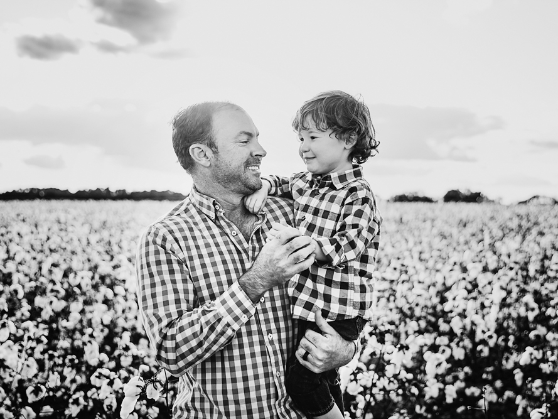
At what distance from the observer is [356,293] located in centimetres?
264

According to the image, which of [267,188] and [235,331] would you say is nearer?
[235,331]

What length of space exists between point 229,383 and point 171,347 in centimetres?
36

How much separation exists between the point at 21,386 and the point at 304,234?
2920 mm

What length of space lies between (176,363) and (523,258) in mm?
7602

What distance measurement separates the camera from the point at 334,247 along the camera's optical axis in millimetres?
2475

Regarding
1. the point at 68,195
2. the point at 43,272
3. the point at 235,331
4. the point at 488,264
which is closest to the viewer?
the point at 235,331

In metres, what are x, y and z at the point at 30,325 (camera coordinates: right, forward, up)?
(-2.15, 4.39, -1.00)

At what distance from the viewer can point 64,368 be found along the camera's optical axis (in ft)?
14.1

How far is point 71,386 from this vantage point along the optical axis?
4139mm

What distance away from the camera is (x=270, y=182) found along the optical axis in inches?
122

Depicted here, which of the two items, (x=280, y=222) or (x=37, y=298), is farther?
(x=37, y=298)

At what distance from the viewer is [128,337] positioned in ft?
15.3

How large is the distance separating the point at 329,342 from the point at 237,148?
3.74 feet

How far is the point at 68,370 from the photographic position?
4.26m

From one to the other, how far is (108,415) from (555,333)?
4314 mm

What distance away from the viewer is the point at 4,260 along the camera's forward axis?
7.50 meters

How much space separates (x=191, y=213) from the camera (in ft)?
8.80

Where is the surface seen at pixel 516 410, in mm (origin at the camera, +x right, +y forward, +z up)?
(2183, 4793, -1849)

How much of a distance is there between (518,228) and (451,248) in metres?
3.25

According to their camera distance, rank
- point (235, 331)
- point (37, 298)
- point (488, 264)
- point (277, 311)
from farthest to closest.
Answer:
point (488, 264) → point (37, 298) → point (277, 311) → point (235, 331)

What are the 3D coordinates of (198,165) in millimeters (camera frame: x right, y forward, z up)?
(-461, 2936, 252)

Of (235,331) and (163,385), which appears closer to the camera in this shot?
(235,331)
